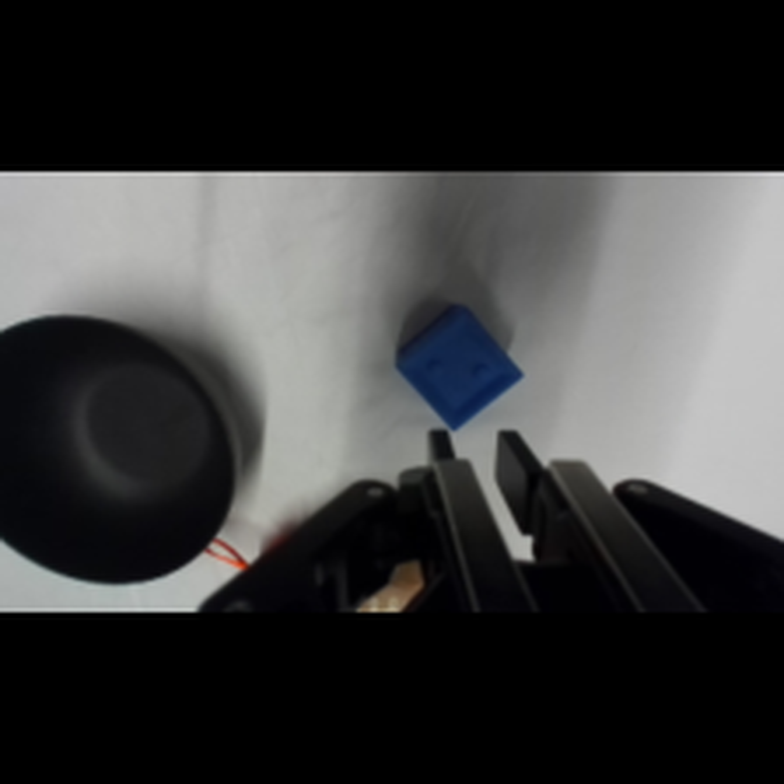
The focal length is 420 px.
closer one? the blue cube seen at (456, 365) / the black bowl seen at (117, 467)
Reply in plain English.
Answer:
The blue cube.
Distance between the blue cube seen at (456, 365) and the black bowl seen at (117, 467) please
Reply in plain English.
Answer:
About 26.7 cm apart.
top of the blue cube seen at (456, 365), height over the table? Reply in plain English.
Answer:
It reaches 5.4 cm.
